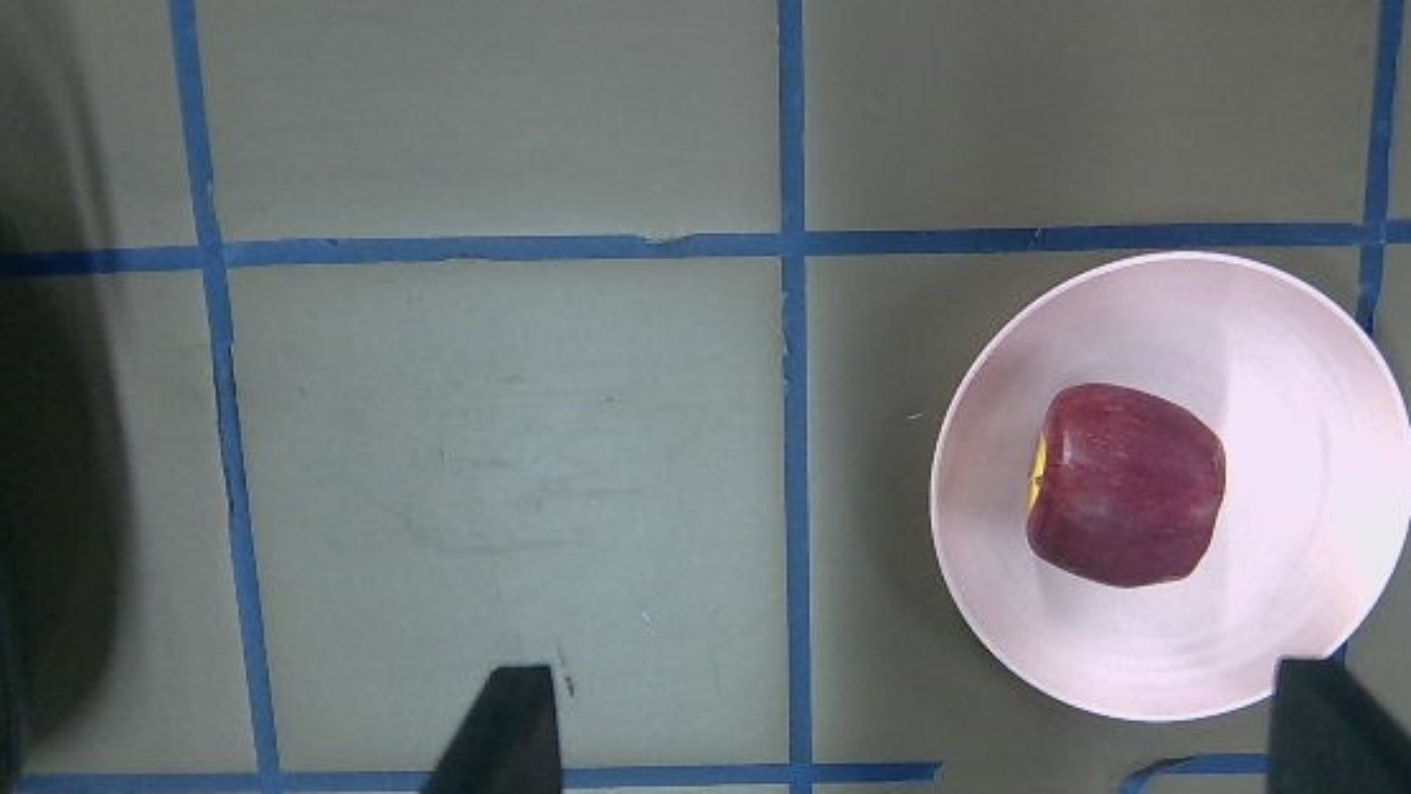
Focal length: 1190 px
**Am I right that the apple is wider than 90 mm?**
no

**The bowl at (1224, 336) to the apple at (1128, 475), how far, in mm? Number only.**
98

